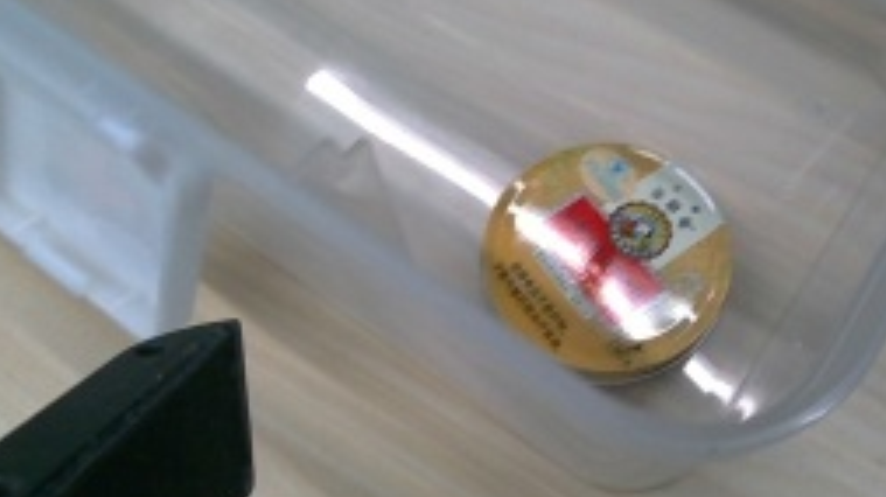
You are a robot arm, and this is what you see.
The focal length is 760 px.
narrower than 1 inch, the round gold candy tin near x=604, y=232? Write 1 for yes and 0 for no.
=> 0
